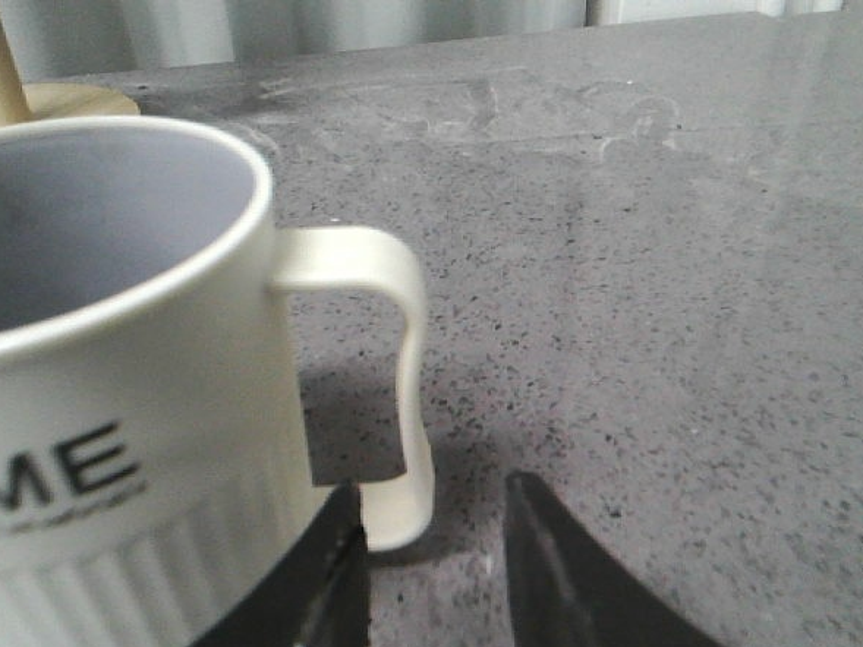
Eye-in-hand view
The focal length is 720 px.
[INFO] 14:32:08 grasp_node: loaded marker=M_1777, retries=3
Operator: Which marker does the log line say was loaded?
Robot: M_1777
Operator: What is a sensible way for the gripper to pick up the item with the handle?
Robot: Close the jaws gently around the upright part of the handle and keep it level while lifting.
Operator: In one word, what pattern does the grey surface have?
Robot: Speckled
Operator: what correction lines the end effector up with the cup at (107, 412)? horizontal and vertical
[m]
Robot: left by 0.045; up by 0.027
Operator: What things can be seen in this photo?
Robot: A cream mug, a speckled grey surface, dark gripper fingers and part of a light wooden object
